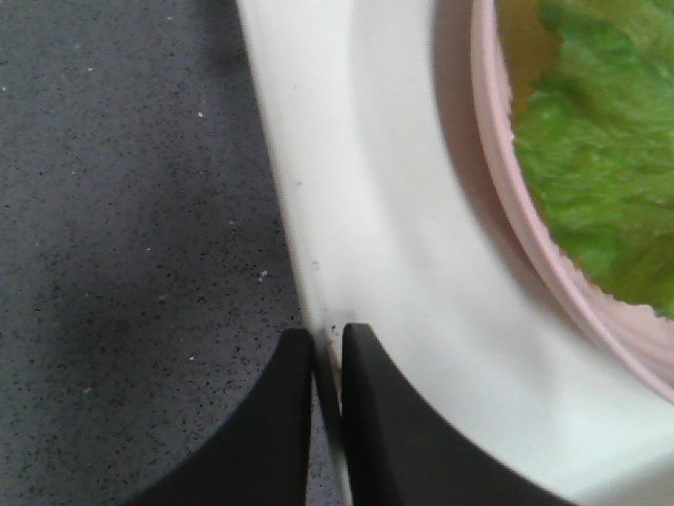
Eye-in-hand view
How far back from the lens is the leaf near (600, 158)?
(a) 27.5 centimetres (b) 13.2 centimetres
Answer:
(b)
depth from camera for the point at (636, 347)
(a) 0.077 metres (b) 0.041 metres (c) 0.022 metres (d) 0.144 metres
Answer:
(d)
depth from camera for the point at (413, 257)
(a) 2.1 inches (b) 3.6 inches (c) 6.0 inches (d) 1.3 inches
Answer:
(c)
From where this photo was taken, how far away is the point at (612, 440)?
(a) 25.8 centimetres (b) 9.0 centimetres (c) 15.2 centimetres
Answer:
(c)
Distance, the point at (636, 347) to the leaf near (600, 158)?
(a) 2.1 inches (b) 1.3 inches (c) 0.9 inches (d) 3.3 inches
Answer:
(a)
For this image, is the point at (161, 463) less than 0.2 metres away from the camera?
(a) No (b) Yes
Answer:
(a)
